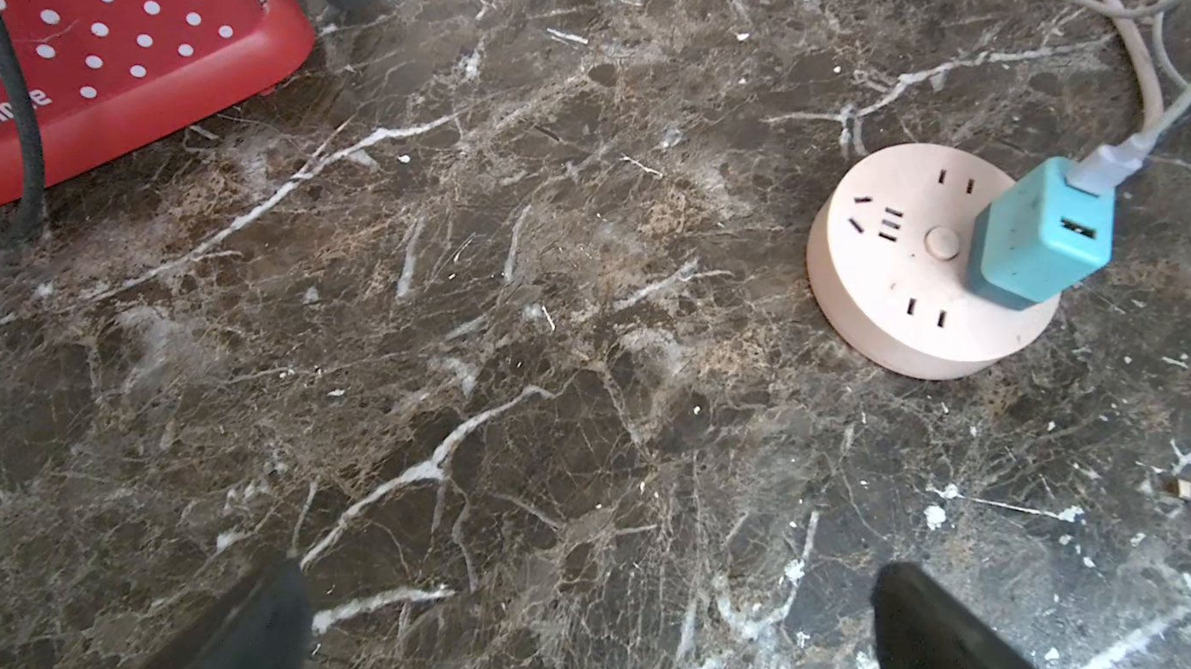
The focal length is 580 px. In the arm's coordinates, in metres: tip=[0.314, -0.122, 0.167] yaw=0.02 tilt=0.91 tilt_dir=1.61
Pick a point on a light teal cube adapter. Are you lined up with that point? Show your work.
Light teal cube adapter: at (1045, 226)
Where the gripper would land if lowered vertically: (600, 569)
Error right in the picture ~ 0.164 m
Error up in the picture ~ 0.104 m
Picture right, in the arm's axes = (cos(yaw), sin(yaw)) = (cos(0.02), sin(0.02)) = (1.000, 0.020)
Picture up, in the arm's axes = (-sin(yaw), cos(yaw)) = (-0.020, 1.000)
Move = error right * picture right + error up * picture up = 0.164 * (1.000, 0.020) + 0.104 * (-0.020, 1.000) = (0.162, 0.107) m
New position = tip + move = (0.314, -0.122) + (0.162, 0.107) = (0.476, -0.015) m
Distance to move = sqrt(0.162**2 + 0.107**2) = 0.194 m
Lined up (within 0.02 m)? 0.194 >= 0.02, so no
